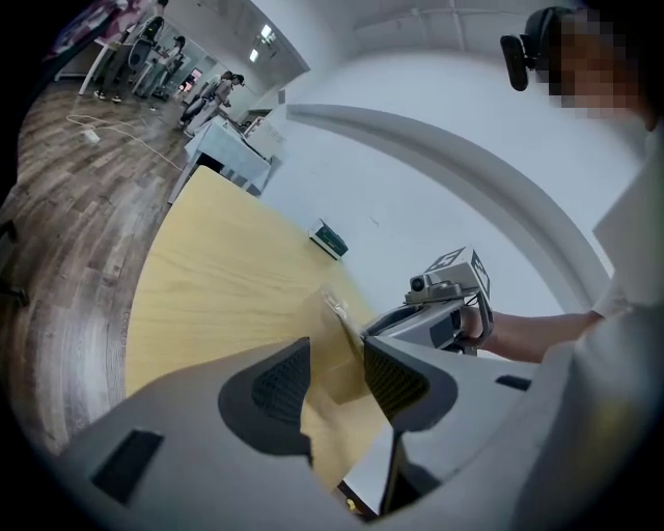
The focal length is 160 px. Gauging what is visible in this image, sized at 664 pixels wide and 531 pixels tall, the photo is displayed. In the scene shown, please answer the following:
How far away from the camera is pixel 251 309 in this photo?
6.94 inches

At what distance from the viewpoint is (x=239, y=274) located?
197mm

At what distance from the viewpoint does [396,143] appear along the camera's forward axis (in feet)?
2.415

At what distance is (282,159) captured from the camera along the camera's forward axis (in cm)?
131.1

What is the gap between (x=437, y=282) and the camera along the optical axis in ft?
0.574

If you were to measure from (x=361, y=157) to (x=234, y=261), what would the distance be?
3.103 ft

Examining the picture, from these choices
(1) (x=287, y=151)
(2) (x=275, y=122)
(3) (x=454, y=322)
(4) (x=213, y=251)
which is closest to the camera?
(3) (x=454, y=322)

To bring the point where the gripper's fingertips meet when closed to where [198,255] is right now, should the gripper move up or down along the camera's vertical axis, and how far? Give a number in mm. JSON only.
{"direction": "up", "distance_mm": 62}

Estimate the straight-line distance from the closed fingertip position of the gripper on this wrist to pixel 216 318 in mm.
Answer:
128

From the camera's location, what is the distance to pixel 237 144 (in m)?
0.897

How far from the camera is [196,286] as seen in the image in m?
0.133

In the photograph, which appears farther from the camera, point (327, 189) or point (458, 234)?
point (327, 189)

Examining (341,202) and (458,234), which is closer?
(458,234)

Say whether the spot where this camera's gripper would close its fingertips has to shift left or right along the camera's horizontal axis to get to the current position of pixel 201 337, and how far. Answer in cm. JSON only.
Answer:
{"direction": "left", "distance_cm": 12.5}

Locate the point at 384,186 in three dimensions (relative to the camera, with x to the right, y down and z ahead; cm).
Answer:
(25.1, -38.1, 71.3)

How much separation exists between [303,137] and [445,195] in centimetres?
138.8

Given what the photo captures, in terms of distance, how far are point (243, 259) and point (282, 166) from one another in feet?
4.561

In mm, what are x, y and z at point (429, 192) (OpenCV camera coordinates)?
(421, -312, 597)

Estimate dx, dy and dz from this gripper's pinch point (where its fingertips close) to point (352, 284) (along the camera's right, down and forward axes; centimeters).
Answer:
(6.5, 3.4, 50.3)

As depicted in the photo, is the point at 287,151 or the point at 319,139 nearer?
the point at 319,139

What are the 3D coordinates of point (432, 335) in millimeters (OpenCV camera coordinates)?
(78, 58, 106)

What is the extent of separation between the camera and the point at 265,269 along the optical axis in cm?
25.3

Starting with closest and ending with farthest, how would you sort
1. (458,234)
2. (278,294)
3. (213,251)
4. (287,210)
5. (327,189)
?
(213,251)
(278,294)
(458,234)
(327,189)
(287,210)

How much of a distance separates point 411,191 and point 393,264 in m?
0.357

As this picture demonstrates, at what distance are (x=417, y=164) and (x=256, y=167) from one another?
1207 millimetres

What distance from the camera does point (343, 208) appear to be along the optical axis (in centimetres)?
79.5

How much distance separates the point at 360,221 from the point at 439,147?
1.785 ft
